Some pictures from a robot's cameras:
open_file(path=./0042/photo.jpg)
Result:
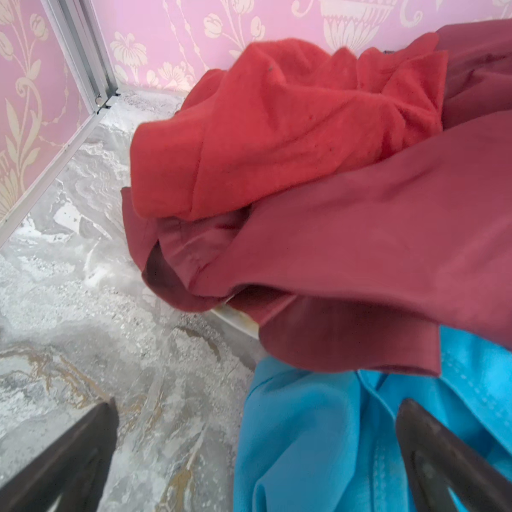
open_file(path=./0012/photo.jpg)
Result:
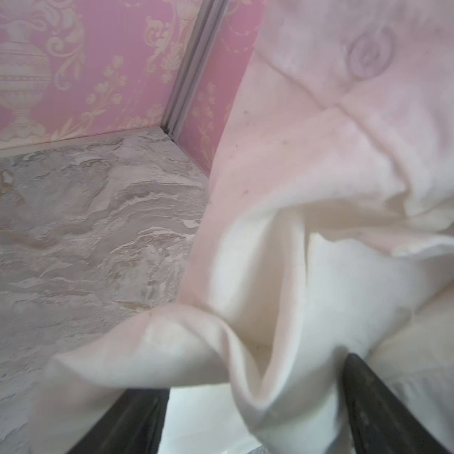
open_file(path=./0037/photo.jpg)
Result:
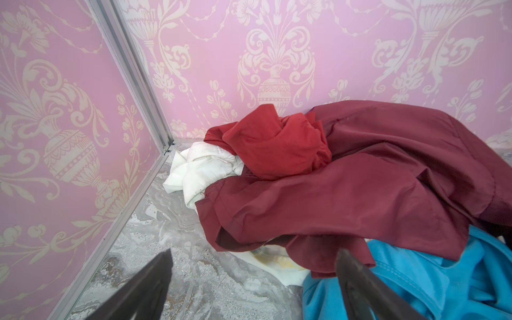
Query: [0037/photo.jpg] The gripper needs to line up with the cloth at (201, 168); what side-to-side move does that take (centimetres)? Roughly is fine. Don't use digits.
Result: Ten centimetres left.
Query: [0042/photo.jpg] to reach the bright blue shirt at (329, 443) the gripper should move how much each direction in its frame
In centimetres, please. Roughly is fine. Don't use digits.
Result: Three centimetres right, four centimetres down, two centimetres forward.
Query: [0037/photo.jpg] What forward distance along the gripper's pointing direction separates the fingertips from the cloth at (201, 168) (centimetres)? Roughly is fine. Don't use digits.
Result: Twenty-four centimetres.
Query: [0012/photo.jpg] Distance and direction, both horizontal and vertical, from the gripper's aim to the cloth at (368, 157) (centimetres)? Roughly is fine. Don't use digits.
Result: Three centimetres right, seven centimetres up.
